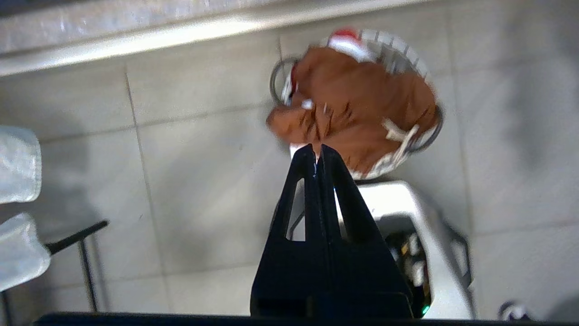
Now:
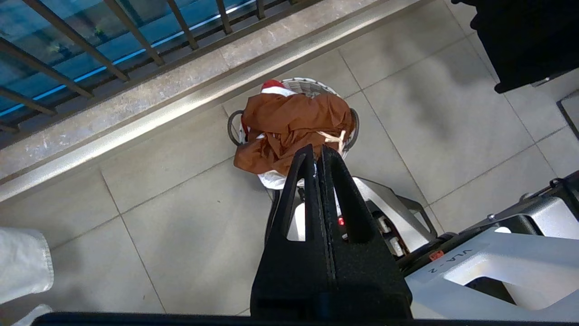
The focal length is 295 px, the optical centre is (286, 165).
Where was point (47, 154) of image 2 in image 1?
[63, 38]
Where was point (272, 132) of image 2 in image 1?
[324, 105]
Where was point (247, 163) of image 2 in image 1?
[281, 128]
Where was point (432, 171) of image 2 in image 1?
[494, 200]
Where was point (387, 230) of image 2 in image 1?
[415, 252]
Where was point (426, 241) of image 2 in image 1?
[455, 285]
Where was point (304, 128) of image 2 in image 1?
[366, 112]
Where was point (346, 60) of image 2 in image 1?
[451, 26]
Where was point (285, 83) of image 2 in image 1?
[363, 40]
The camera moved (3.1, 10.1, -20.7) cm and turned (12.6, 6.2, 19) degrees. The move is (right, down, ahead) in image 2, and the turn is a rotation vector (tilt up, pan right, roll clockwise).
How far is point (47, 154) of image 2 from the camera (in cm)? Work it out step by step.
Match in image 1: (63, 38)
Lens distortion: small
Without the rotation = (63, 38) rotated by (-12.6, -6.2, -19) degrees = (-1, 187)
Parallax in x = -1 − 47 = -48 px
Pixels from centre = -1 − 286 = -287 px
Depth = (focal length × move right − pixels from centre × move ahead) ÷ parallax = (295 × 3.1 − (-287) × (-20.7)) ÷ (-48) = (914.5 − 5940.9) ÷ (-48) = -5026.4 ÷ (-48) = 104.7 cm
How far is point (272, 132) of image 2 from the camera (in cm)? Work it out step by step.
Match in image 1: (324, 105)
Lens distortion: small
Without the rotation = (324, 105) rotated by (-12.6, -6.2, -19) degrees = (281, 166)
Parallax in y = 166 − 132 = 34 px
Pixels from centre = 166 − 165 = 1 px
Depth = (focal length × move down − pixels from centre × move ahead) ÷ parallax = (295 × 10.1 − 1 × (-20.7)) ÷ 34 = (2979.5 − (-20.7)) ÷ 34 = 3000.2 ÷ 34 = 88.2 cm
